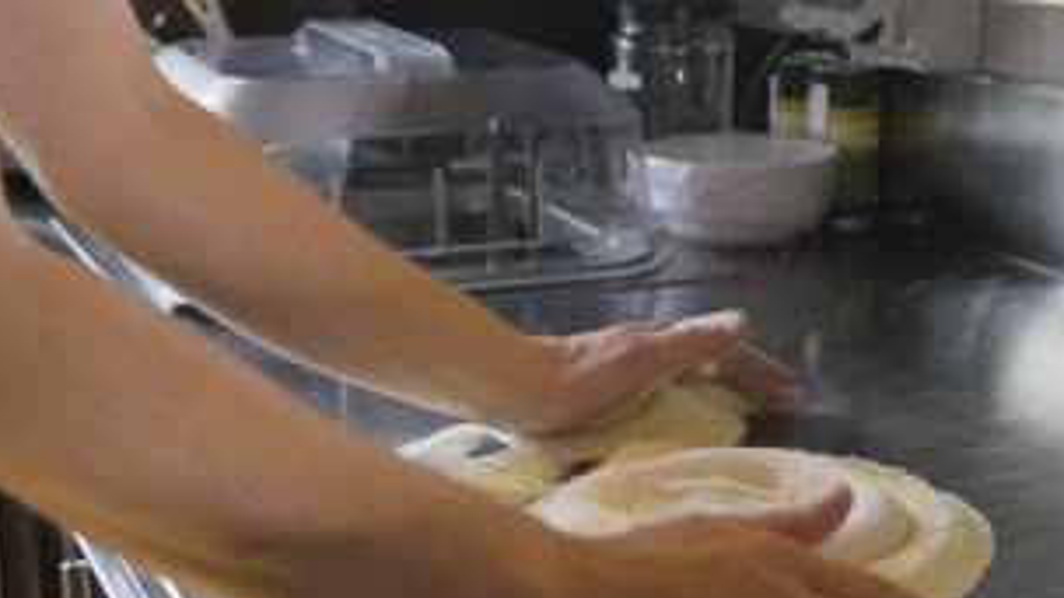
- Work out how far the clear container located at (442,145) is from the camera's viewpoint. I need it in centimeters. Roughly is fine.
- Around 225 cm.
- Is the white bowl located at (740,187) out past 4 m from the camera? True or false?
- False.
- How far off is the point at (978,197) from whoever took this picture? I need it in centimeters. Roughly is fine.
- Around 231 cm.
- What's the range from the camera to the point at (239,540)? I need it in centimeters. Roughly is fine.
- Around 137 cm.
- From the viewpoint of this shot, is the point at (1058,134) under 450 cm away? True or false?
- True.
